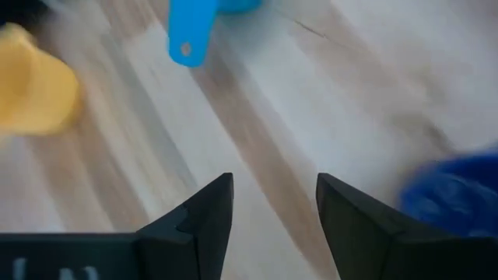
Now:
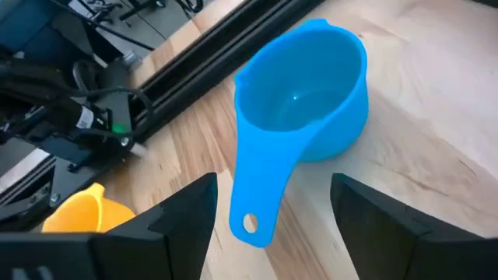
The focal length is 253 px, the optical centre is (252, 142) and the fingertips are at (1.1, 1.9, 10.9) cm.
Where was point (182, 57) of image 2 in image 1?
out of view
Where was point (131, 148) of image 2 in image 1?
[47, 2]
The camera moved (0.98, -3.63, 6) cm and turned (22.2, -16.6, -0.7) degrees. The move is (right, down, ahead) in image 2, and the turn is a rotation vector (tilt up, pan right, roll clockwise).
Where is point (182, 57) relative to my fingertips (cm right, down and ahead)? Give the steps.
Same point in image 1: out of view, so can't triangulate
Estimated depth: about 31.1 cm
Right of the camera = (x - centre x) * depth / focal length = (182 - 252) * 31.1 / 253 = -8.6 cm
Down from the camera = (y - centre y) * depth / focal length = (57 - 142) * 31.1 / 253 = -10.4 cm
Offset = (right, down, depth) - fingertips = (-8.6, -10.4, 31.1) - (1.1, 1.9, 10.9) = (-9.7, -12.3, 20.2) cm
Would closing now pinch that exact spot? no
